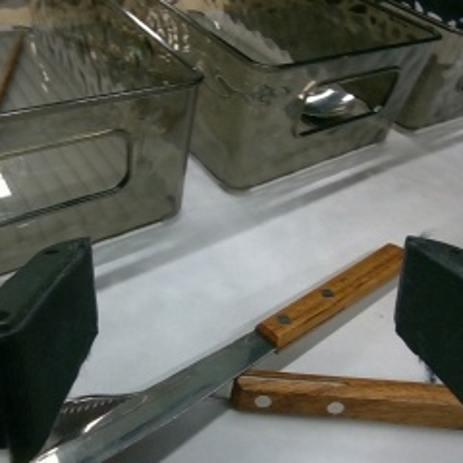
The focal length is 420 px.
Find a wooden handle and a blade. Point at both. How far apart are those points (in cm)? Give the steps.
Wooden handle: pixel (419, 404), depth ~ 15.1 cm
Blade: pixel (141, 415), depth ~ 13.4 cm
Difference in the image plane ~ 9.8 cm
Depth difference = 15.1 - 13.4 = 1.7 cm
Distance = sqrt(difference in the image plane**2 + depth difference**2) = sqrt(9.8**2 + 1.7**2) = 9.9 cm
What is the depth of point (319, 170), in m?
0.27
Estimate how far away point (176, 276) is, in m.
0.19
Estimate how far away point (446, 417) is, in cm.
15.4
